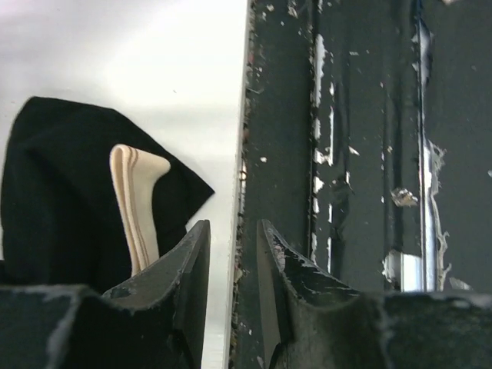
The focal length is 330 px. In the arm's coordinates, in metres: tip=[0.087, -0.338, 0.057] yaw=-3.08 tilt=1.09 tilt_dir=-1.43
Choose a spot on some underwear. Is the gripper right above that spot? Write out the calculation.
Underwear: at (53, 200)
Where the gripper would land: (248, 234)
Gap right in the image ≈ -0.098 m
Gap up in the image ≈ 0.016 m
Image right, in the arm's axes = (cos(yaw), sin(yaw)) = (cos(-3.08), sin(-3.08)) = (-0.998, -0.062)
Image up, in the arm's axes = (-sin(yaw), cos(yaw)) = (0.062, -0.998)
Move = gap right * image right + gap up * image up = -0.098 * (-0.998, -0.062) + 0.016 * (0.062, -0.998) = (0.099, -0.010) m
Goal = tip + move = (0.087, -0.338) + (0.099, -0.010) = (0.186, -0.348) m
Distance to move = sqrt(0.099^2 + (-0.010)^2) = 0.100 m
Lined up (within 0.02 m)? 0.100 >= 0.02, so no
